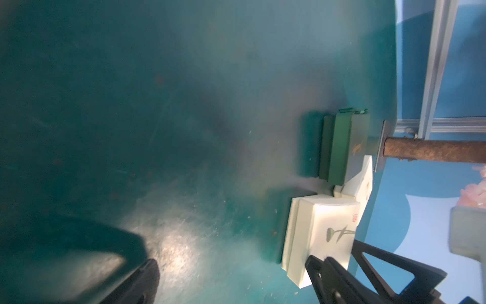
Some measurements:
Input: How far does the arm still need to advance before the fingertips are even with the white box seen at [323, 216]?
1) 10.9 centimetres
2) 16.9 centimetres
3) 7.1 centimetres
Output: 3
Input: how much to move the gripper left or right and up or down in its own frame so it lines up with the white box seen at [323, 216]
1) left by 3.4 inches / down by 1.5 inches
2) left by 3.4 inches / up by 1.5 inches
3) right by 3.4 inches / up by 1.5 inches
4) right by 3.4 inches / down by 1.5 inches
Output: 4
